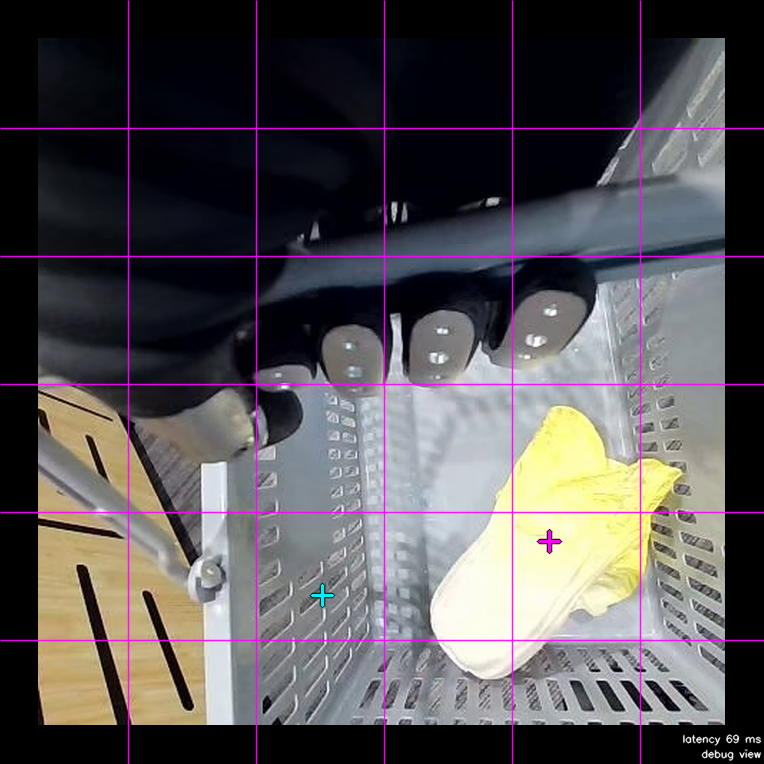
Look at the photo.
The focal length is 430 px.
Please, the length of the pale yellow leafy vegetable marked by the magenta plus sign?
0.167 metres
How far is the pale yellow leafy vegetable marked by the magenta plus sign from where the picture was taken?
0.279 metres
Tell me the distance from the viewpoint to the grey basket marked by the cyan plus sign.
0.272 metres
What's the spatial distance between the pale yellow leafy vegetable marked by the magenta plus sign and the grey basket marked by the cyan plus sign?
0.149 metres
